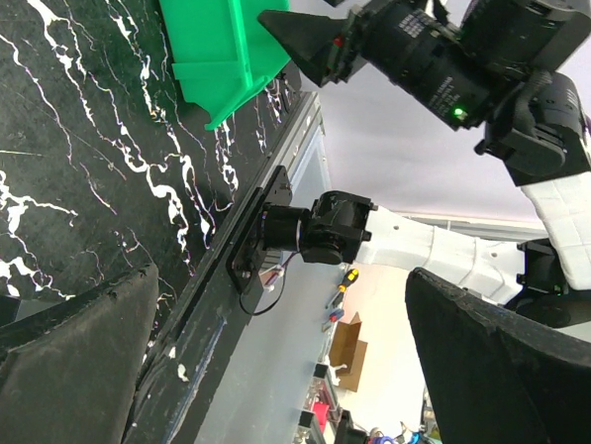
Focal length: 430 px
Say the depth of the spot at pixel <526, 177>.
Roughly 36.5 cm from the viewpoint.
Depth estimate for the spot at pixel <3, 124>, please.
Estimated at 24.9 cm.
Judging from the image, how far is the spot at pixel <408, 268> from the spot at pixel <527, 98>?
About 26.3 cm, straight-line.
What's the as-the-crow-flies distance from the spot at pixel <526, 177> to the spot at pixel <245, 382>?
About 44.7 cm.
From the camera's viewpoint, is the spot at pixel <527, 98> closer in than the spot at pixel <408, 268>? (yes/no)
yes
Find the depth of the spot at pixel <245, 382>.
60.6 cm, roughly.
Estimate, in the real 3D scene, the distance from the spot at pixel <395, 333> to the spot at pixel <3, 124>.
I get 264.1 cm.
